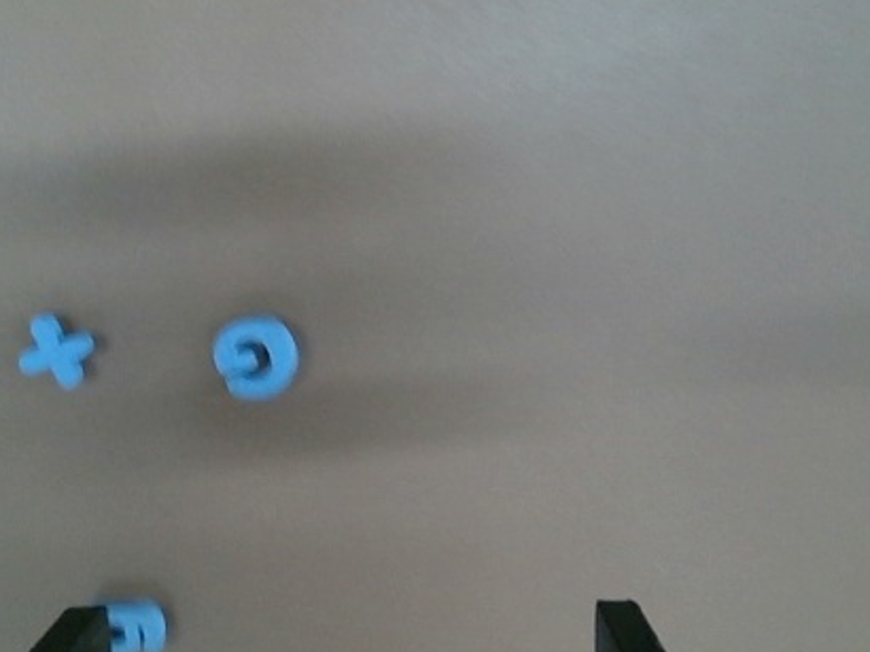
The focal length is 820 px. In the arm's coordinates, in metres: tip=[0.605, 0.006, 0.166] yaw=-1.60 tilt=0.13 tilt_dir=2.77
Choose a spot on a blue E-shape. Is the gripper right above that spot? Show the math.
Blue E-shape: pixel (255, 347)
Where the gripper would land: (396, 364)
Gap right in the image ≈ -0.056 m
Gap up in the image ≈ 0.008 m
Image right, in the arm's axes = (cos(yaw), sin(yaw)) = (cos(-1.60), sin(-1.60)) = (-0.029, -1.000)
Image up, in the arm's axes = (-sin(yaw), cos(yaw)) = (1.000, -0.029)
Move = gap right * image right + gap up * image up = -0.056 * (-0.029, -1.000) + 0.008 * (1.000, -0.029) = (0.010, 0.056) m
Goal = tip + move = (0.605, 0.006) + (0.010, 0.056) = (0.615, 0.062) m
Length of the move = sqrt(0.010^2 + 0.056^2) = 0.057 m
Lined up (within 0.02 m)? 0.057 >= 0.02, so no
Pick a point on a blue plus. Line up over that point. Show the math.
Blue plus: pixel (60, 353)
Where the gripper would land: (396, 364)
Gap right in the image ≈ -0.134 m
Gap up in the image ≈ 0.007 m
Image right, in the arm's axes = (cos(yaw), sin(yaw)) = (cos(-1.60), sin(-1.60)) = (-0.029, -1.000)
Image up, in the arm's axes = (-sin(yaw), cos(yaw)) = (1.000, -0.029)
Move = gap right * image right + gap up * image up = -0.134 * (-0.029, -1.000) + 0.007 * (1.000, -0.029) = (0.011, 0.134) m
Goal = tip + move = (0.605, 0.006) + (0.011, 0.134) = (0.616, 0.140) m
Length of the move = sqrt(0.011^2 + 0.134^2) = 0.134 m
Already lined up (within 0.02 m)? 0.134 >= 0.02, so no
